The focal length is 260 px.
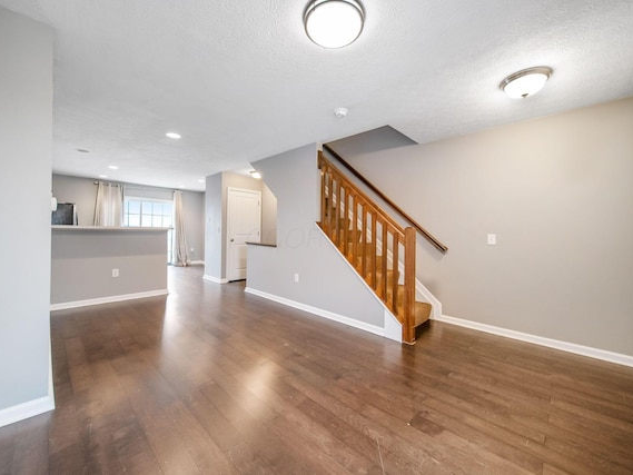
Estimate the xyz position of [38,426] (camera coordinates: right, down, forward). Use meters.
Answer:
(-1.55, 1.06, 1.47)

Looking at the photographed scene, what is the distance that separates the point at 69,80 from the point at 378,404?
11.1ft

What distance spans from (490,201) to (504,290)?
99 cm

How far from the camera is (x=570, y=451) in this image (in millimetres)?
1353

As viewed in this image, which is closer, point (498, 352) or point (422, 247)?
point (498, 352)

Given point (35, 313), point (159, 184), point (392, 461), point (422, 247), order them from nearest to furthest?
point (392, 461)
point (35, 313)
point (422, 247)
point (159, 184)

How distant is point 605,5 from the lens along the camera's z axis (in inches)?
53.4

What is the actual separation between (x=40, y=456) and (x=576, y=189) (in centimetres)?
425

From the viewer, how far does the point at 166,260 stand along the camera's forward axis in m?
4.55

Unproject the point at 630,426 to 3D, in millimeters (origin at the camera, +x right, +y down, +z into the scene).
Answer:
(1817, 1095, 1529)

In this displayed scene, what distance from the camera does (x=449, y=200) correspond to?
10.7 ft

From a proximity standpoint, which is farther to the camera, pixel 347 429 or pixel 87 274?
pixel 87 274

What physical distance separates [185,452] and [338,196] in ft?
8.94

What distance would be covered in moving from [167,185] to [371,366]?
23.6 ft

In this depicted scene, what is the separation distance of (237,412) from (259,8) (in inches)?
91.1

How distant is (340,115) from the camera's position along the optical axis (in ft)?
8.68

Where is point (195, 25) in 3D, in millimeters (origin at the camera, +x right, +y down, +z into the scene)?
(-706, -1237, 1532)

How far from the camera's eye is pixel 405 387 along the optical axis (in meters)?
1.89

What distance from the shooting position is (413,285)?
2641 mm

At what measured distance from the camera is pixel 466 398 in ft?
5.83

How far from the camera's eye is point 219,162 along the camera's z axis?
4657 millimetres

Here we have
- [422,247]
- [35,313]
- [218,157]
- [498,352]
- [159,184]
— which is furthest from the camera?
[159,184]

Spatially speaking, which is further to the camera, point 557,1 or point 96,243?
point 96,243
